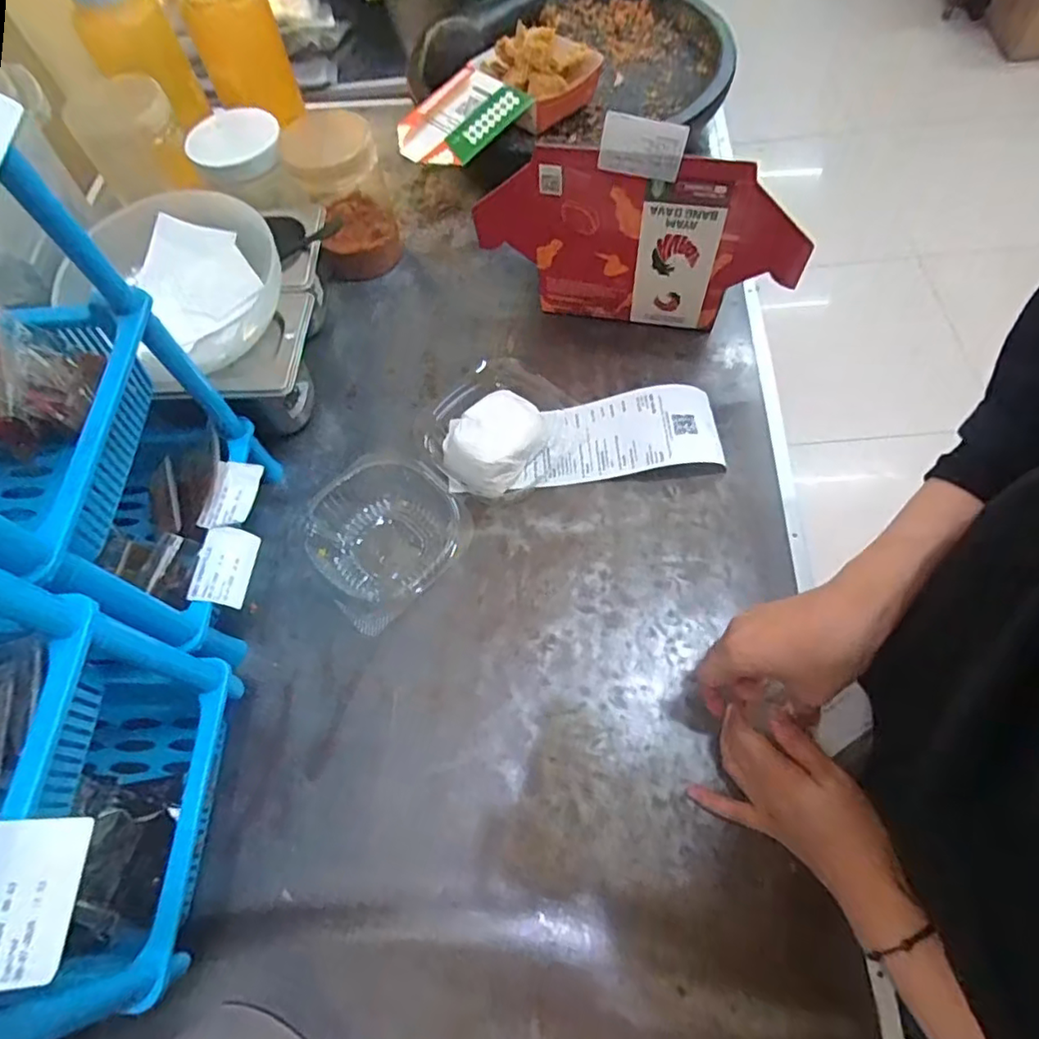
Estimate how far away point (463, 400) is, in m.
0.503
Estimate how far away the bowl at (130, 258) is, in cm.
47.4
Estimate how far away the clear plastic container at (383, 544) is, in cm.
49.3
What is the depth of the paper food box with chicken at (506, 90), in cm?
62.6
